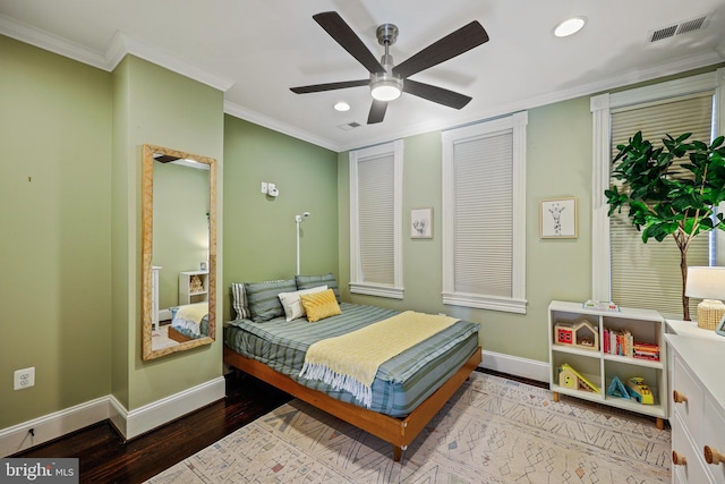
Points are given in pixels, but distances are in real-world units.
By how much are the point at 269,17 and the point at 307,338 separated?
2359mm

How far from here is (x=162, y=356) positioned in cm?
239

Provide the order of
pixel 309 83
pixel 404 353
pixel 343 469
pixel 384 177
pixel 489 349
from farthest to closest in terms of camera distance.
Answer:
1. pixel 384 177
2. pixel 489 349
3. pixel 309 83
4. pixel 404 353
5. pixel 343 469

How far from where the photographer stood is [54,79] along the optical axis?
87.5 inches

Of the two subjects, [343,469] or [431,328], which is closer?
[343,469]

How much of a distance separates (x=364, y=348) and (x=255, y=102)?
105 inches

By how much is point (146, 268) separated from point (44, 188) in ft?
2.86

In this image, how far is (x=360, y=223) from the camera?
175 inches

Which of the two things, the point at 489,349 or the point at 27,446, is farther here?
the point at 489,349

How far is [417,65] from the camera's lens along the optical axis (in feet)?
6.40

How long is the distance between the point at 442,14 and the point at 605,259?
2.42 meters

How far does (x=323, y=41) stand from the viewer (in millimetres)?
2227

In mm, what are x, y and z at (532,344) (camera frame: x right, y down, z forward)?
(1725, 1032, 3119)

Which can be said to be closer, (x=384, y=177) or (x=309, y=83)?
(x=309, y=83)

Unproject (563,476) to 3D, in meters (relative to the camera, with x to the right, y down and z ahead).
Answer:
(1.21, 1.41, 1.85)

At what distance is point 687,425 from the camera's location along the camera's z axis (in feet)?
4.14

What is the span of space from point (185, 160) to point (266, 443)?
88.7 inches

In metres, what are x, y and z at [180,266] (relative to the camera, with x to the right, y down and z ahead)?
(-1.49, 0.20, 2.52)

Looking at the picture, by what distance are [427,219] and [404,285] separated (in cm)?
89

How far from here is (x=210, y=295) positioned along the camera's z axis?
8.85 feet

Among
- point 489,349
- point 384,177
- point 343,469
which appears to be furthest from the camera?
point 384,177

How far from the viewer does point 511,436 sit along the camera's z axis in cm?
223

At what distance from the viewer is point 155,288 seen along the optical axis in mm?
2350
